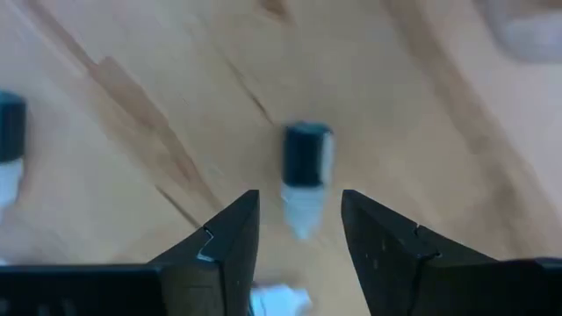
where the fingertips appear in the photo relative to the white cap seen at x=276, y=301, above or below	Above.
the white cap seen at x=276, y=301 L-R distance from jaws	13mm to the left.
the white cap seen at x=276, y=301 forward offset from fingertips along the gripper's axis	6mm.
